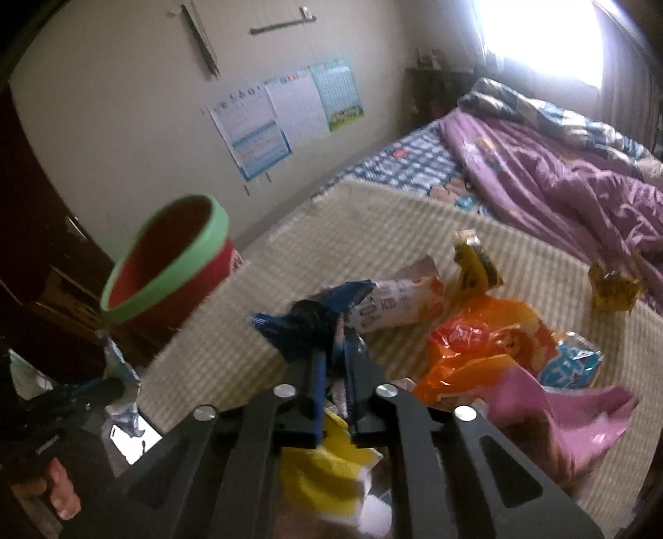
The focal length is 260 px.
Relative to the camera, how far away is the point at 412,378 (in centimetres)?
16.9

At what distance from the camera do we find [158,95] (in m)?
0.836

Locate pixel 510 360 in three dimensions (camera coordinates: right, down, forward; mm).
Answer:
(100, 45, 112)

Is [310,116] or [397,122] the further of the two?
[397,122]

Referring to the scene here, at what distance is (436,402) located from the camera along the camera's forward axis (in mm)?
121

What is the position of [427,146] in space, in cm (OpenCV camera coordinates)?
(44.7, -62.9, 102.8)

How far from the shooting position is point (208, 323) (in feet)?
0.825

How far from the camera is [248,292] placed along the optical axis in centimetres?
26.4

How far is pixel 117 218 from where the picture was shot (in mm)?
1013

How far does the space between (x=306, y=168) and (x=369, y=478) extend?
1.895m

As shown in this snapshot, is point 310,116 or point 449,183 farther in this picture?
point 310,116

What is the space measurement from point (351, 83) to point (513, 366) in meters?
2.148

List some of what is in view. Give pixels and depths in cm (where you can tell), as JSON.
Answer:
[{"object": "dark blue snack bag", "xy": [307, 328], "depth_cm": 12.5}, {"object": "checked mat", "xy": [394, 232], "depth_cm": 26.4}, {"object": "purple quilt", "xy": [560, 166]}]

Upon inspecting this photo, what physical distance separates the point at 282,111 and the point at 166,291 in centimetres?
160.5

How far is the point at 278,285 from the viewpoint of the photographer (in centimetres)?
26.1

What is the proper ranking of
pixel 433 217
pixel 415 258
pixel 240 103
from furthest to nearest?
pixel 240 103, pixel 433 217, pixel 415 258

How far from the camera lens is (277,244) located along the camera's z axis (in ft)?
0.985

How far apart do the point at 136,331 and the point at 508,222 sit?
2.929 ft
